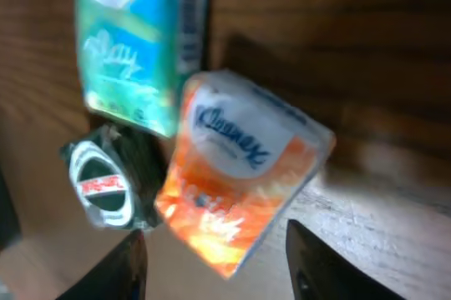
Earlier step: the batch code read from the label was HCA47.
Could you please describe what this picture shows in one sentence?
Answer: A blurry view of an orange and white Kleenex packet between two dark gripper fingers, with a teal packet and a dark green item with a pale round marking beside it on a brown surface.
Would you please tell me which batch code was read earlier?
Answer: HCA47
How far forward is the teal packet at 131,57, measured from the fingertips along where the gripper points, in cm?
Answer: ~3.7cm.
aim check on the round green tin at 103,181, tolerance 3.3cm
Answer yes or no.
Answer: No.
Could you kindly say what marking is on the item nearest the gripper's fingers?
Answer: Dark "Kleenex" lettering
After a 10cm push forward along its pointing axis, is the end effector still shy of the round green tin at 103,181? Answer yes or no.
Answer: No.
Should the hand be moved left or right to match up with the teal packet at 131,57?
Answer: Left.
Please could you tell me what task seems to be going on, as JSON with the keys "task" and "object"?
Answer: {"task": "reaching to pick up an item", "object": "orange and white Kleenex packet"}
